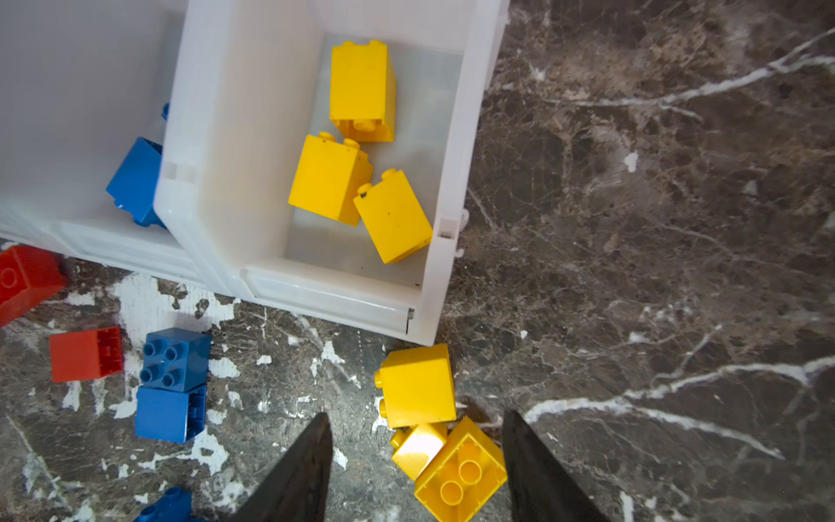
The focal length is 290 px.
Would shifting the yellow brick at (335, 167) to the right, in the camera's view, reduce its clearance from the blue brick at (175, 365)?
no

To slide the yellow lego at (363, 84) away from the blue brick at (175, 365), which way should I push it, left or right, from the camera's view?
right

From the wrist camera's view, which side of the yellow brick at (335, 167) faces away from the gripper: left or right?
left

